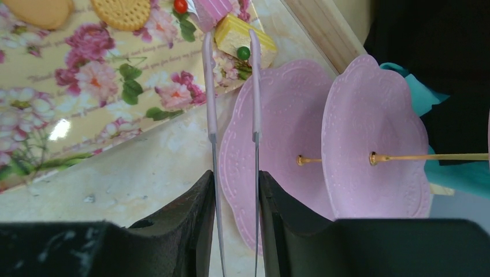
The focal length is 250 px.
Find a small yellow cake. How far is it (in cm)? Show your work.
Position in the image: (231, 37)
Edges: (217, 27), (275, 57)
Size in pixels = sqrt((275 - 217)^2 + (57 - 27)^2) = 65 px
Actual size ≈ 7.0 cm
Distance = focal length * actual size / size in pixels = 250 * 7.0 / 65 = 26.9 cm
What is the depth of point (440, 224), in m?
0.034
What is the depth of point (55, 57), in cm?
19.7
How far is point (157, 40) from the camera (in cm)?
24.1
